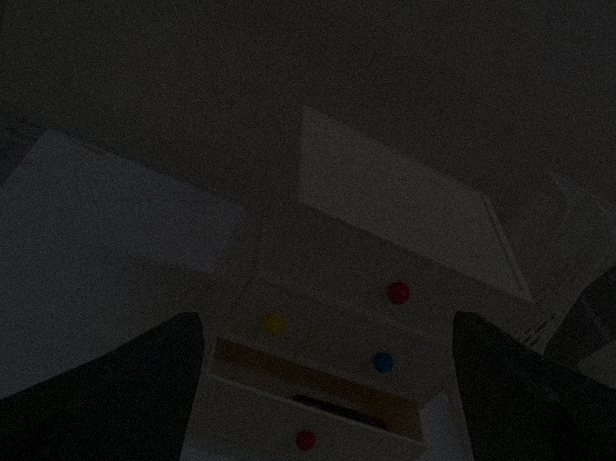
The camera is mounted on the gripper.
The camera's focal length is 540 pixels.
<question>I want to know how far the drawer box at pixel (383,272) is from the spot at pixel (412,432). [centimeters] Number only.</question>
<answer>19.9</answer>
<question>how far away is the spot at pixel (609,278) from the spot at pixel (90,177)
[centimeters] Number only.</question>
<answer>67.7</answer>
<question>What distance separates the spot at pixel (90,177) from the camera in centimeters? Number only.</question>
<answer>68.0</answer>
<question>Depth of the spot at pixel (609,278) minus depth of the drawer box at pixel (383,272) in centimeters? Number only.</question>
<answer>25.8</answer>
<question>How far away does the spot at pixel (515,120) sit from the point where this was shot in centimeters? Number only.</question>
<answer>73.4</answer>
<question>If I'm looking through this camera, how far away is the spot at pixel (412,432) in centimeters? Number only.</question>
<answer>52.5</answer>
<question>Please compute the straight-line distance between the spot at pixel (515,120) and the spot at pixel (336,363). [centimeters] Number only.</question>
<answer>44.6</answer>
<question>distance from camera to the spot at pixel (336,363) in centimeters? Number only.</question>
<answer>49.7</answer>
